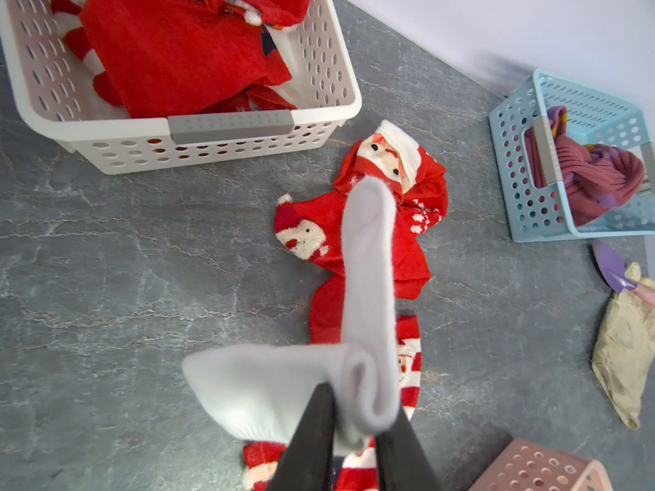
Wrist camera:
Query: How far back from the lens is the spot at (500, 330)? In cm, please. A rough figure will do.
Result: 35
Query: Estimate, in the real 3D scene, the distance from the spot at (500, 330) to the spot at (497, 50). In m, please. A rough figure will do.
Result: 0.39
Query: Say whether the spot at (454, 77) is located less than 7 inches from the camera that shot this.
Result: No
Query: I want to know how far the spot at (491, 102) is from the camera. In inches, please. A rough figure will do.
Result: 16
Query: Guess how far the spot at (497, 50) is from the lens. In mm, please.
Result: 397
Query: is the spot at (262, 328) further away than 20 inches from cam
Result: No
